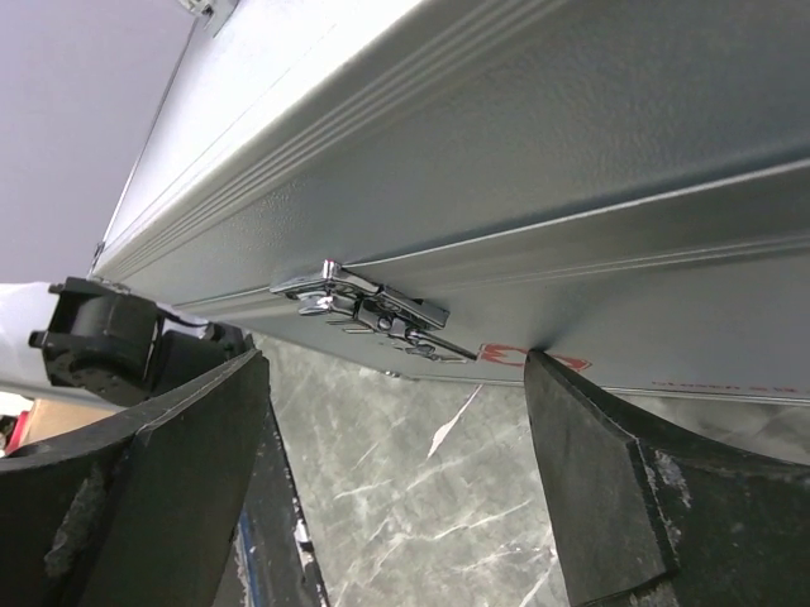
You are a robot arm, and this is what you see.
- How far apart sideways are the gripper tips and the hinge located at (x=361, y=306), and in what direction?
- 7 millimetres left
